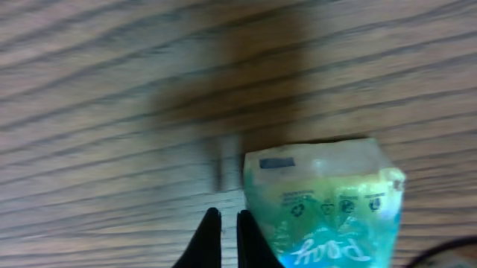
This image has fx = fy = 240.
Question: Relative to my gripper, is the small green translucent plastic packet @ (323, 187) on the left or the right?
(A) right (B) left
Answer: (A) right

